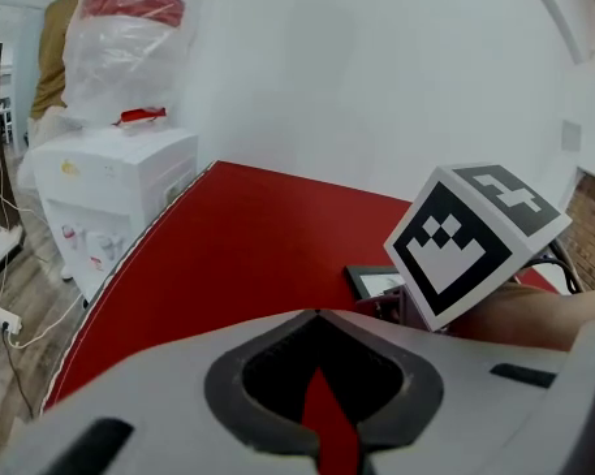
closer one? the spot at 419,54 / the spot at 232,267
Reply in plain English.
Comparing the spot at 419,54 with the spot at 232,267, the nearer to the camera is the spot at 232,267.
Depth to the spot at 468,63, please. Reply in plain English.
The spot at 468,63 sits 38.4 cm from the camera.
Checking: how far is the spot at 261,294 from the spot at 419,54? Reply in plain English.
Straight-line distance, the spot at 261,294 to the spot at 419,54: 77.7 cm.
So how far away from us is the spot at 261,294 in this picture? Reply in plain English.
The spot at 261,294 lies at roughly 22.9 cm from the camera.
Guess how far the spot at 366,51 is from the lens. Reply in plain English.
The spot at 366,51 has a depth from the camera of 39.5 cm.
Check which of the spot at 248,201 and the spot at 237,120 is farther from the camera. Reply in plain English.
Of the two, the spot at 248,201 and the spot at 237,120, the farther is the spot at 237,120.
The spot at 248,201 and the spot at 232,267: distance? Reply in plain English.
A string stretched from the spot at 248,201 to the spot at 232,267 would measure 19.0 cm.
